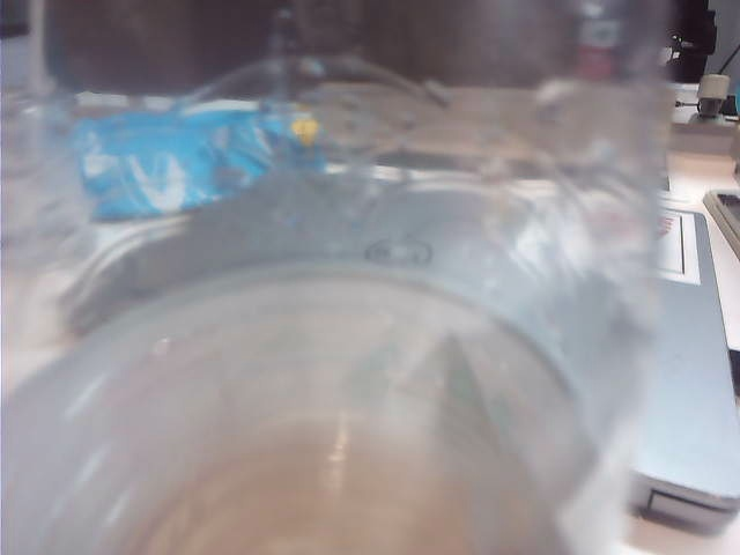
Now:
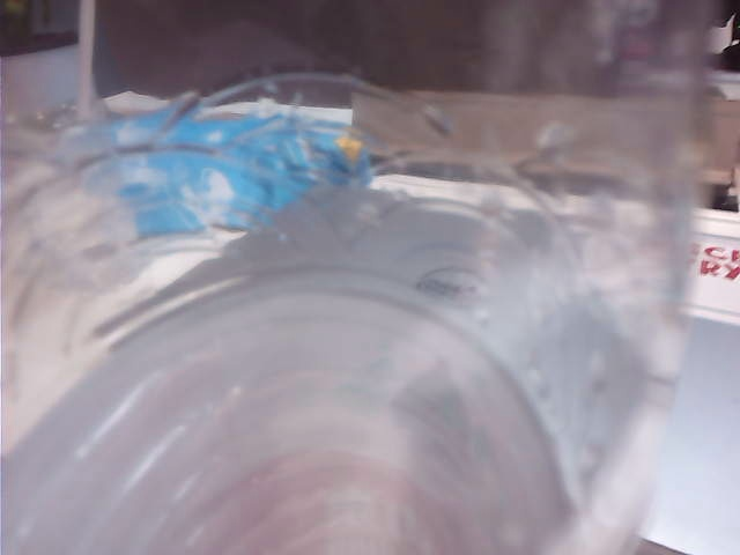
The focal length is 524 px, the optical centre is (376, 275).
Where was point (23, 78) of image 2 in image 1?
out of view
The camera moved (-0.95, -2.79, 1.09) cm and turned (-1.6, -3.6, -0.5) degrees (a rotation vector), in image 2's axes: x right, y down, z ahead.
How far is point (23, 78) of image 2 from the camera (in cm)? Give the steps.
Same point in image 1: out of view, so can't triangulate
Depth ≈ 51.0 cm
